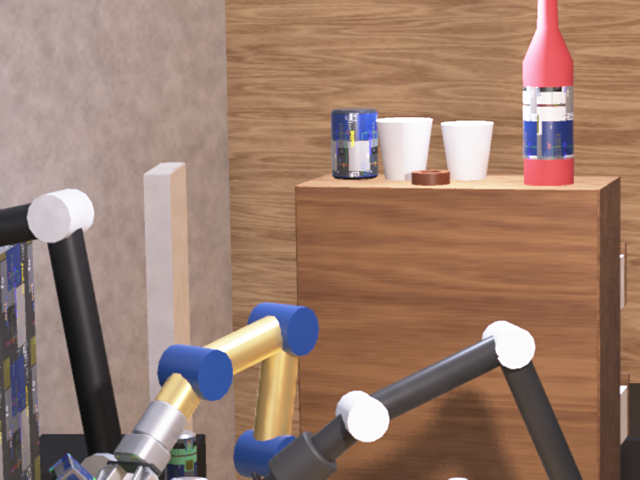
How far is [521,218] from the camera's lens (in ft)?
10.920

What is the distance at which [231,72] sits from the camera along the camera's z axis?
680.0 centimetres

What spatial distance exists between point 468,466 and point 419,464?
0.253ft

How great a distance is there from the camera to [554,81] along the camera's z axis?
3.340m

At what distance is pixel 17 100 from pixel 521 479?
2969 mm

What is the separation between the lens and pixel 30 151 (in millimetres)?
6080

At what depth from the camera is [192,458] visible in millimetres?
3678

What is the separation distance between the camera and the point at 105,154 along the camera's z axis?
6.348 meters

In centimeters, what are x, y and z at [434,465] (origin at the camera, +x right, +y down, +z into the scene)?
(17.6, 34.7, 341.7)

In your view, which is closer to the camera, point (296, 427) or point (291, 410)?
point (291, 410)

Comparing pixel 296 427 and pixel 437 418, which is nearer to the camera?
pixel 437 418

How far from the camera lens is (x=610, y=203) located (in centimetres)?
339.5

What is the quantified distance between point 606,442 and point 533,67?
58.4cm

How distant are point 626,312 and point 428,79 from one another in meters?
0.894

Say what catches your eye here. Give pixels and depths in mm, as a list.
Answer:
- can (354, 143): 3497 mm

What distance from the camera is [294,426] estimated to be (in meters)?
6.822

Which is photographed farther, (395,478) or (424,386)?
(395,478)

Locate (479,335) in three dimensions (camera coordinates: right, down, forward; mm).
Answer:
(242, 145, 3370)
